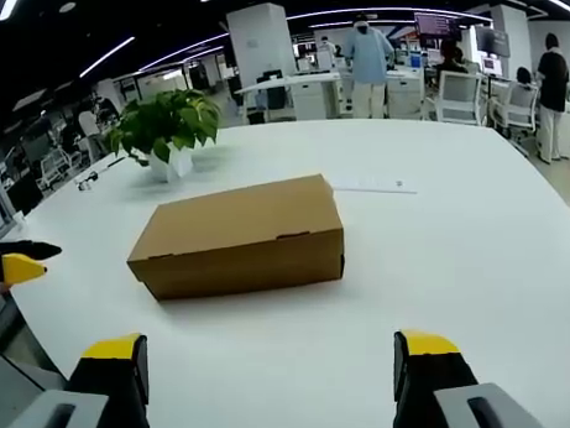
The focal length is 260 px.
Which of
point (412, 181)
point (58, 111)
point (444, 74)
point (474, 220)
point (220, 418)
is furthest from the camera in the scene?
point (58, 111)

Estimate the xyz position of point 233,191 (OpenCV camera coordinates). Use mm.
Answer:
(-85, -38, 424)

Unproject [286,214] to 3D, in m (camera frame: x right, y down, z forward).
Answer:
(0.002, 0.001, 0.340)

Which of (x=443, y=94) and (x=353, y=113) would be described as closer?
(x=443, y=94)

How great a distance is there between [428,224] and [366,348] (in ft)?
0.853

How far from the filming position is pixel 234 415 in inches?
8.28

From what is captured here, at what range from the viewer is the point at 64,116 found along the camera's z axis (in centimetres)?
384.0

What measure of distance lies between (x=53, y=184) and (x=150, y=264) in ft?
18.107

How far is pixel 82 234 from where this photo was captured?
0.616 m

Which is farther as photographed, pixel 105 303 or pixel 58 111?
pixel 58 111

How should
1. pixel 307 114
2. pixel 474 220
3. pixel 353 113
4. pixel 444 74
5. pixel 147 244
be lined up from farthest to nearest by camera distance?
pixel 307 114, pixel 353 113, pixel 444 74, pixel 474 220, pixel 147 244

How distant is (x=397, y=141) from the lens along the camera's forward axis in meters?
0.752

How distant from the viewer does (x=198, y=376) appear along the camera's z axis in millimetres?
253

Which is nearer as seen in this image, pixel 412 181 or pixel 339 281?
pixel 339 281

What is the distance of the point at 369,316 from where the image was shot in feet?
0.962

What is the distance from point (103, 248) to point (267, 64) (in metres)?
5.278

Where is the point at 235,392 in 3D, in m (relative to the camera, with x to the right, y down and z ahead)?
(-0.052, 0.196, 0.233)

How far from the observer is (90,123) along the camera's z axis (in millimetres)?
4172

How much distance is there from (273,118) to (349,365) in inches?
176.38

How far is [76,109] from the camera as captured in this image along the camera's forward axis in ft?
13.153

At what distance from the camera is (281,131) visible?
1008mm

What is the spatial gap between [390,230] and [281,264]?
0.209 meters

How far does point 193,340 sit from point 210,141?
97.0cm
